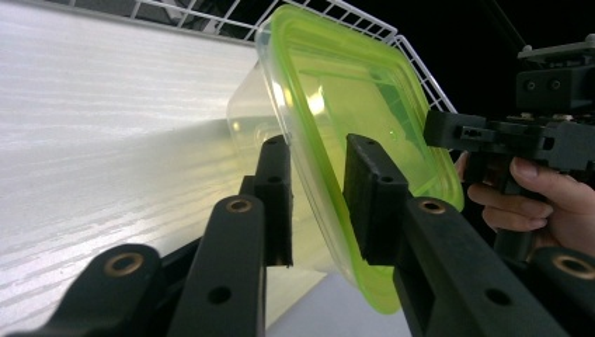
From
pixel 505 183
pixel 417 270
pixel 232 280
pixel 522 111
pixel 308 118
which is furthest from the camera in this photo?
pixel 522 111

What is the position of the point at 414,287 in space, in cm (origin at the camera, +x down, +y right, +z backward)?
(2.9, 2.9, -7.5)

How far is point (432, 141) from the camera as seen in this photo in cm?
22.0

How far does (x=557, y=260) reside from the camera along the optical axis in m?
0.061

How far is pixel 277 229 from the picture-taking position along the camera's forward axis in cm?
8.8

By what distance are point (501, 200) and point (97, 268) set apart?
26.4cm

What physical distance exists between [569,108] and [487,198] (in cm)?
8.3

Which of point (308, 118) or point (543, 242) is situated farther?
point (543, 242)

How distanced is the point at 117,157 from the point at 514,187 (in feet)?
0.998

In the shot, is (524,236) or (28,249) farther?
(524,236)

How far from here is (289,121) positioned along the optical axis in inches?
4.98

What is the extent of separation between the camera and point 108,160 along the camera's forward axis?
9.39 inches

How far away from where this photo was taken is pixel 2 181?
0.648 feet

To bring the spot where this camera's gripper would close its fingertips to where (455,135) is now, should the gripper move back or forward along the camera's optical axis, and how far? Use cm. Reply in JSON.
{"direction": "forward", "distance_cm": 10.3}

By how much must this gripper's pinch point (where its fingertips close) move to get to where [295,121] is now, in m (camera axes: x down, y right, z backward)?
(-0.015, -0.006, -0.017)

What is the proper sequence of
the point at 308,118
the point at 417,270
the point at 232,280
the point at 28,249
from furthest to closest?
the point at 28,249, the point at 308,118, the point at 417,270, the point at 232,280

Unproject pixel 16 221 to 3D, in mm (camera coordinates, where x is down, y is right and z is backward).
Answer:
(34, -181, -194)

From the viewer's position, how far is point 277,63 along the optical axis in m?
0.134

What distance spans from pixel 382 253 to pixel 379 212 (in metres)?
0.014

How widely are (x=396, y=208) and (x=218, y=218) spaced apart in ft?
0.155

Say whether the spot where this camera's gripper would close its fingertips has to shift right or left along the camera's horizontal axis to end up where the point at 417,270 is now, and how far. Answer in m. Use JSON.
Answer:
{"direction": "right", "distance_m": 0.026}

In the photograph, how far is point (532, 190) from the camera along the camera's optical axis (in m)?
0.215

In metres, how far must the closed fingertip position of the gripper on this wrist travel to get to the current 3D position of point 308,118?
0.023

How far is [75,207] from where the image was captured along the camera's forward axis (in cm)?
21.4

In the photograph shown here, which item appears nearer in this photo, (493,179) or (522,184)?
(522,184)

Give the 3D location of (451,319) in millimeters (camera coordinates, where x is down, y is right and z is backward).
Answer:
(26, 27, -52)

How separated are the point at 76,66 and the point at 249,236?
0.268 metres
